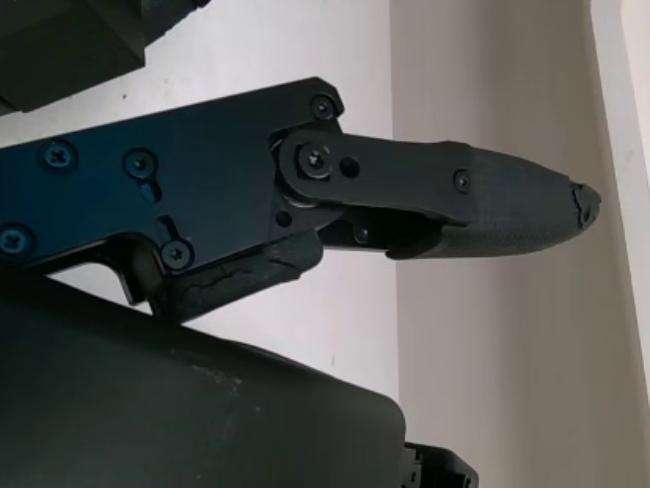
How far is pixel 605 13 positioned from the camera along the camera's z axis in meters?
0.558

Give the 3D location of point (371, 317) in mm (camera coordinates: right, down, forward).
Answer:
(46, 72, 602)

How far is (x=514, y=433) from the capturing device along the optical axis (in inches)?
23.10

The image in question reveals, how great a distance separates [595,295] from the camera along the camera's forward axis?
57.9cm

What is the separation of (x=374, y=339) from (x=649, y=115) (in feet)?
1.212

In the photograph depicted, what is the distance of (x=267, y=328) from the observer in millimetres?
408

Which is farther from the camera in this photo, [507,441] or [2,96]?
[507,441]

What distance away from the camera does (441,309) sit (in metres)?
0.641

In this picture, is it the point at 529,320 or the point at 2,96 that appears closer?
the point at 2,96

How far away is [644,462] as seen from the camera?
53.1 centimetres

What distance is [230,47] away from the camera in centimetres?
40.7

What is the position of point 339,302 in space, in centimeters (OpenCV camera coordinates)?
(1.3, 5.0, 52.9)

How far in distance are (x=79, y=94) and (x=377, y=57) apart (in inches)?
19.69

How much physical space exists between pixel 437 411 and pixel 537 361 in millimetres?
113

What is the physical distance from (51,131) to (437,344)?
1.541ft

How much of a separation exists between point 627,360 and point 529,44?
36.0 centimetres

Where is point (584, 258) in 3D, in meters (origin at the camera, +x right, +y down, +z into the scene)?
(0.254, 0.014, 0.589)

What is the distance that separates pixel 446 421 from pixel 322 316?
213mm

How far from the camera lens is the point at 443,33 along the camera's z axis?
2.416 ft

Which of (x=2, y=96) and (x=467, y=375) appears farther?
(x=467, y=375)

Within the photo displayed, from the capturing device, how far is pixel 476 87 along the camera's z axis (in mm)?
703
